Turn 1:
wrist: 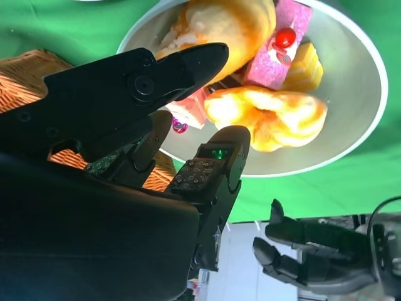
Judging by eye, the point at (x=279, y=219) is 28.5 cm from the camera.
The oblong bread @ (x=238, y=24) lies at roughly 13.9 cm from the camera.
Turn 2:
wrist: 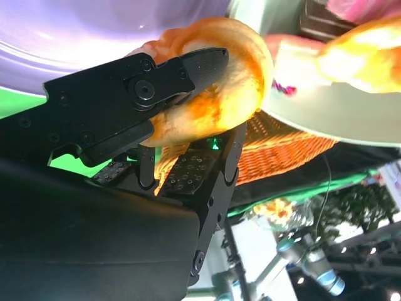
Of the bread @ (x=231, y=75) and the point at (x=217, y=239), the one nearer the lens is the bread @ (x=231, y=75).
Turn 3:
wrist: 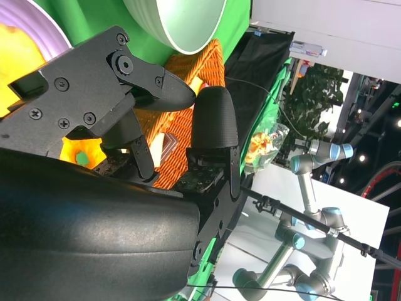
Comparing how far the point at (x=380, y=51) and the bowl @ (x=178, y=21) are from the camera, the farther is the point at (x=380, y=51).
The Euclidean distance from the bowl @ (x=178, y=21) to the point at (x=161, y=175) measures 27.8 cm.
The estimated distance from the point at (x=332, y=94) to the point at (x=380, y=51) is 187.8 cm.
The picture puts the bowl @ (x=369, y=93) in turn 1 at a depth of 17.1 cm.
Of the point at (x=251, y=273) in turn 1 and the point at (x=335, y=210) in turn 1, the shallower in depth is the point at (x=335, y=210) in turn 1.
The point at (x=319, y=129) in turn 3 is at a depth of 376.2 cm.
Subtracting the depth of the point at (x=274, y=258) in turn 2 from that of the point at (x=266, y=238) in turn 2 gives 36.8 cm.
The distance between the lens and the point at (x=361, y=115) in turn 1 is 18.5 cm.
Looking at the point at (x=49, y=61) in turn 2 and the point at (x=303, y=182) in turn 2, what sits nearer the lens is the point at (x=49, y=61) in turn 2.
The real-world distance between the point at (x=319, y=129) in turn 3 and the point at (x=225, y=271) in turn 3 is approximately 285.4 cm.
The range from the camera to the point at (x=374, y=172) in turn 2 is 103.3 cm.
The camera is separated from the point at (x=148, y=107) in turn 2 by 7.7 cm.
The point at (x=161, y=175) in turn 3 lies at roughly 48.9 cm from the camera.
